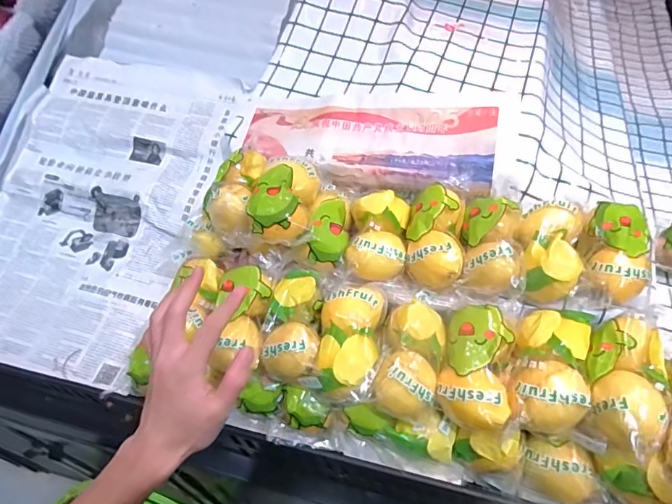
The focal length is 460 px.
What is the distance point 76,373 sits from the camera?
0.62 metres

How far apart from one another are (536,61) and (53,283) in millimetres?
813

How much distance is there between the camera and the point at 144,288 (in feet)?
2.22

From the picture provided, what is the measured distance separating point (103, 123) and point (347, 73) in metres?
0.41

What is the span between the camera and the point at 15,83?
0.76m

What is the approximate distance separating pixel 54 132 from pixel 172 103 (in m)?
0.20

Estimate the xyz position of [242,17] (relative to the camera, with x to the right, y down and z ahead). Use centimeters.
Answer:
(-15.2, -38.3, 74.6)

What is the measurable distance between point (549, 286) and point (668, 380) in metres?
0.14

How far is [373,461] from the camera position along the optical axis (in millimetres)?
492

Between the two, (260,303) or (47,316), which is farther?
(47,316)

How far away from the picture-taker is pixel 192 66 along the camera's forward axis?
753 millimetres

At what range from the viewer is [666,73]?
0.97 meters

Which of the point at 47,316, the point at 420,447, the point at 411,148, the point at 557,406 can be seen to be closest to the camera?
the point at 557,406

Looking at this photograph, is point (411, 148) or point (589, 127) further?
point (589, 127)

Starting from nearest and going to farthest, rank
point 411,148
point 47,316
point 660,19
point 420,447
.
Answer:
1. point 420,447
2. point 411,148
3. point 47,316
4. point 660,19

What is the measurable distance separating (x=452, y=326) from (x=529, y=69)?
0.42 metres

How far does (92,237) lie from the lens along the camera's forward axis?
2.383 feet

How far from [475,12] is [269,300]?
0.58m

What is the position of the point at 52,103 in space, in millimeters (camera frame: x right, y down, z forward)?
(-479, -252, 773)

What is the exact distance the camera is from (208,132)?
2.365ft

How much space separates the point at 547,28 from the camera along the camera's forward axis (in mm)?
735

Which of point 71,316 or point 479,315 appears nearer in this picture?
point 479,315

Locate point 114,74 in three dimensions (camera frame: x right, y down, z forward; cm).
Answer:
(-37.7, -30.3, 77.9)
